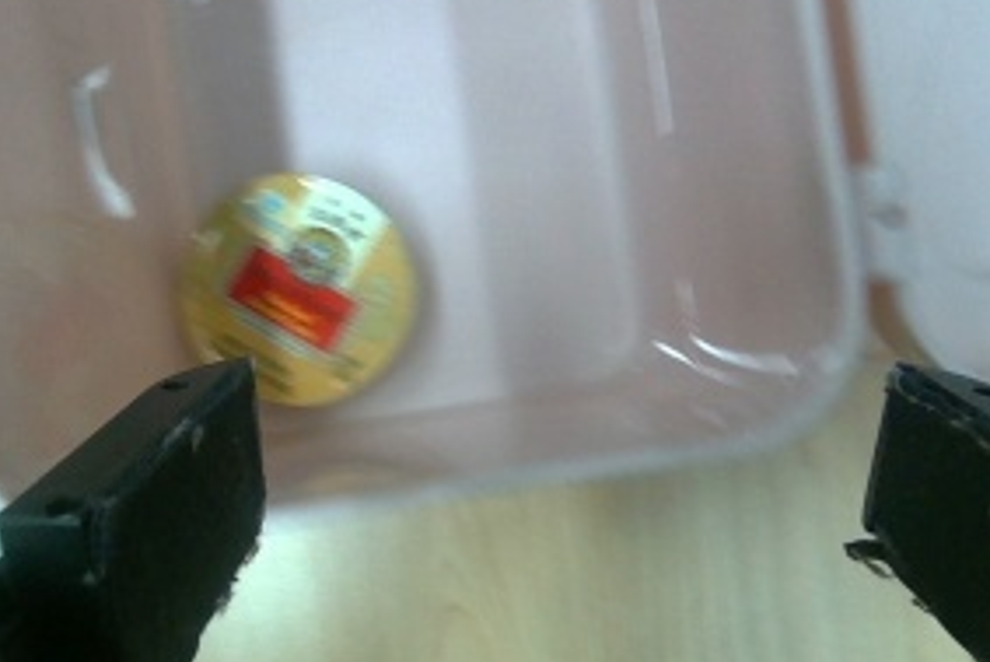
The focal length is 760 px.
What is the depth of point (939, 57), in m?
0.259
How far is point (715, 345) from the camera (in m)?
0.259
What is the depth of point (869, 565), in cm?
25.9
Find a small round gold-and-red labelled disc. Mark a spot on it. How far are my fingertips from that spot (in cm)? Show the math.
Where the fingertips would meet: at (548, 411), depth ≈ 11.2 cm
Small round gold-and-red labelled disc: at (299, 285), depth ≈ 24.4 cm
Forward = object depth - fingertip depth = 24.4 - 11.2 = 13.2 cm
Right of the fingertips ≈ -6.9 cm
Down from the fingertips ≈ -3.3 cm
Straight-line distance = √(forward² + right² + down²) = √(13.2² + (-6.9)² + (-3.3)²) = 15.3 cm
